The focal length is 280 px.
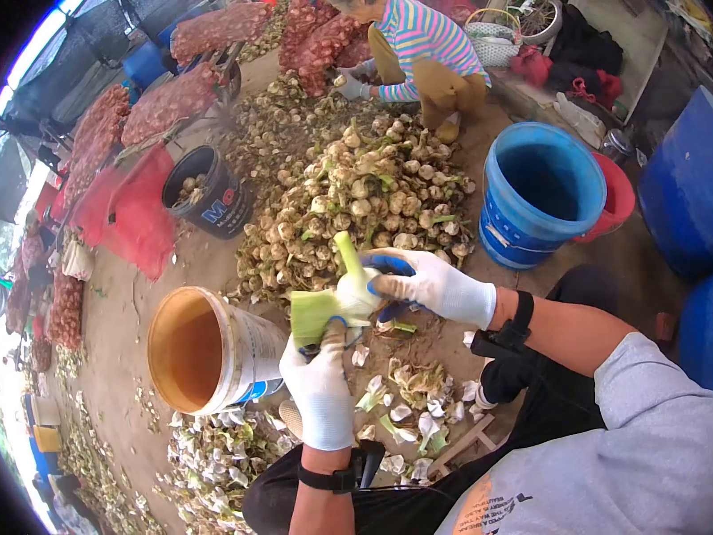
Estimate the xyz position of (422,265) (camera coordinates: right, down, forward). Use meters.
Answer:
(0.076, -0.003, 0.310)

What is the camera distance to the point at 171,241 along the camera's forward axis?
1.154 meters

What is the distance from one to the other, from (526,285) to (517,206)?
15.44 inches

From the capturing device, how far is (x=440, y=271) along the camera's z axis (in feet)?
0.987

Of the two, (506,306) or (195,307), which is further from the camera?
(195,307)

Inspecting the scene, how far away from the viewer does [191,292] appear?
608 millimetres

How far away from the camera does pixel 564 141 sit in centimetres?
53.4

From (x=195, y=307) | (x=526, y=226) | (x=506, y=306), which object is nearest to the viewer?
(x=506, y=306)

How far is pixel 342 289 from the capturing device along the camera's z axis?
0.342 metres

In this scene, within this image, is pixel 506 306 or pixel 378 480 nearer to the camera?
pixel 506 306

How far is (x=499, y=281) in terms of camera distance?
2.601ft

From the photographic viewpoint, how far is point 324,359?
0.909ft

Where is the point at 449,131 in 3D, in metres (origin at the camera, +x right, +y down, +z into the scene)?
(0.382, -0.579, 1.017)

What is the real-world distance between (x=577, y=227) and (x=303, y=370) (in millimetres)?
631

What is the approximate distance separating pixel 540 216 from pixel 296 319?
0.530 meters

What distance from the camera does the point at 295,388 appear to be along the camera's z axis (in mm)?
275

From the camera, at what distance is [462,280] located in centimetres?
29.5

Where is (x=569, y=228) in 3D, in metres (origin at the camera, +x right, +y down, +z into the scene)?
(0.474, -0.092, 0.481)

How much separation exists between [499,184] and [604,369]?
1.440 feet

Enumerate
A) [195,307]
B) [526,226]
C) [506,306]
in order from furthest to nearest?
[195,307] > [526,226] > [506,306]

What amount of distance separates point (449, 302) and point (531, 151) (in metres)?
0.567

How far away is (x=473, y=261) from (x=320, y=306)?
0.683 meters
